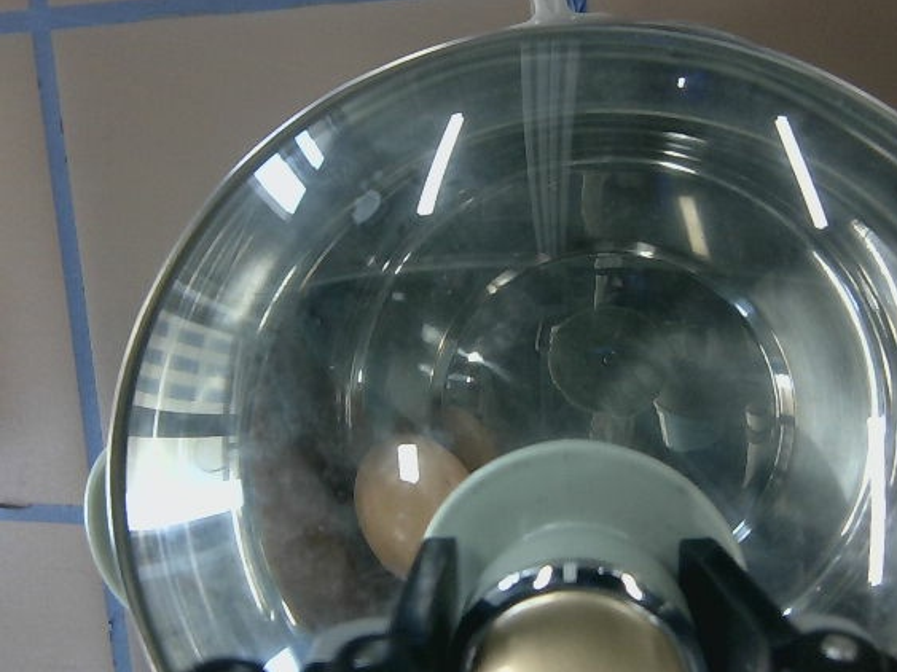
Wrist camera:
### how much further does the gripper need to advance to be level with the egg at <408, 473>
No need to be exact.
About 0.10 metres

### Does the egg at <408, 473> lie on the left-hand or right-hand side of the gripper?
Left

